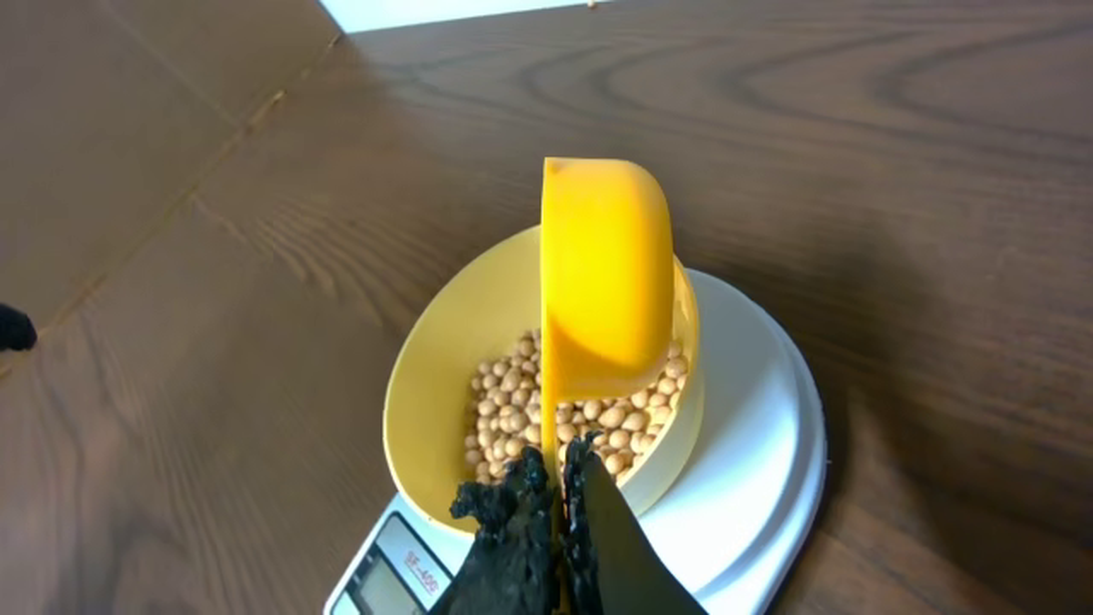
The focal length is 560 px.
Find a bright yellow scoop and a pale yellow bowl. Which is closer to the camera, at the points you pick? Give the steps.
Bright yellow scoop: at (605, 263), depth ≈ 11.2 cm
Pale yellow bowl: at (475, 318), depth ≈ 23.7 cm
Comparison: 11.2 < 23.7
Answer: bright yellow scoop
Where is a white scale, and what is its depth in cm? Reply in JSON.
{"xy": [726, 523], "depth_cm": 17.0}
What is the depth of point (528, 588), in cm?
6.1
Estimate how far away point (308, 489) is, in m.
0.32
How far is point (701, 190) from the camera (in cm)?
30.9
